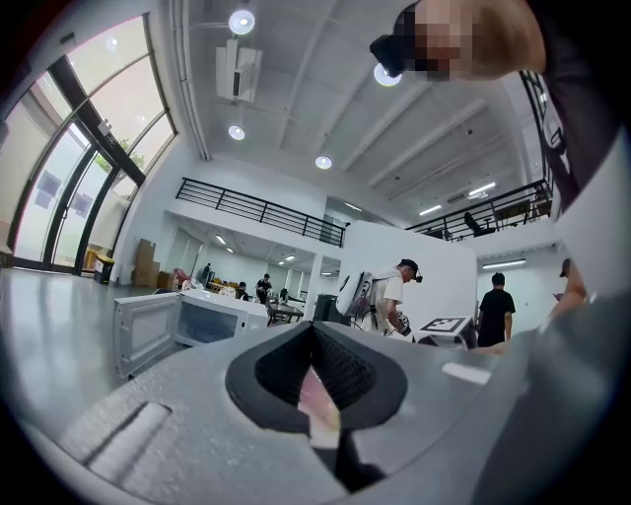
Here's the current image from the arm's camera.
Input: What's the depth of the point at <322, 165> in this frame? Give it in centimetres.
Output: 447.0 cm.
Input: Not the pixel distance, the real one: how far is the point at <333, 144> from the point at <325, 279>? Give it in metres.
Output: 5.336 m.
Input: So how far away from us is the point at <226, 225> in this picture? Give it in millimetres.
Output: 4165 mm.
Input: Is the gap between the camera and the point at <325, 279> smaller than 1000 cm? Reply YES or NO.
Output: YES.
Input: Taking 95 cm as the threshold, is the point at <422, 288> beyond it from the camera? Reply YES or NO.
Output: YES.
